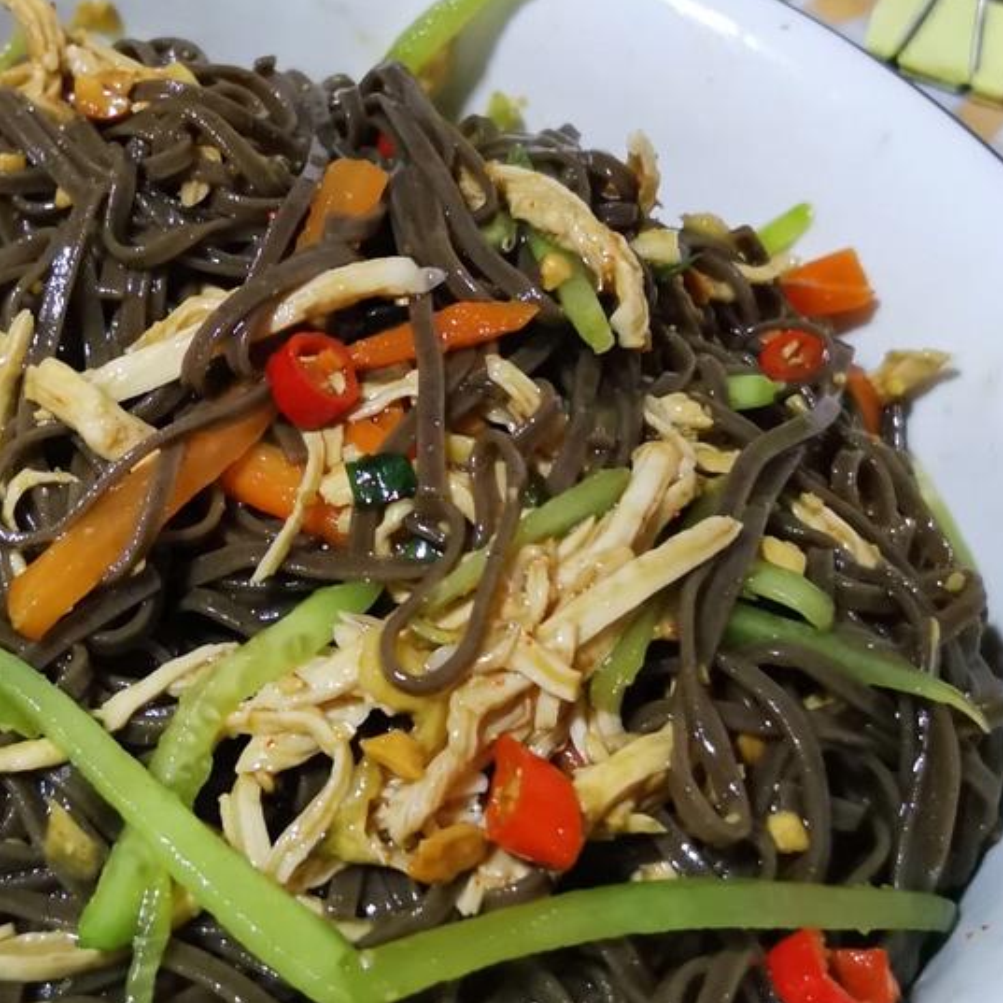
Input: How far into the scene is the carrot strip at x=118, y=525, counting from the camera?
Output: Depth: 31.9 centimetres.
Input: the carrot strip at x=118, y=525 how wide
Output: That'd be about 0.7 centimetres.
